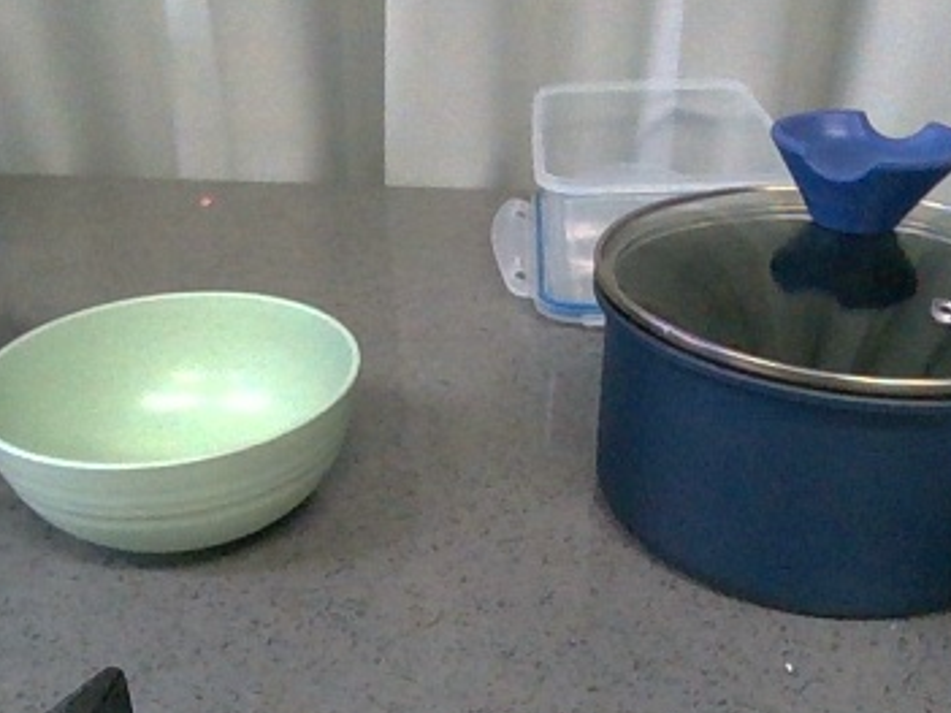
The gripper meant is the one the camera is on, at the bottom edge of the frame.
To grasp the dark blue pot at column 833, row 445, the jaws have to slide right.
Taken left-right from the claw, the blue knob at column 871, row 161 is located twelve centimetres to the right.
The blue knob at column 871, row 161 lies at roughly thirty-four centimetres from the camera.
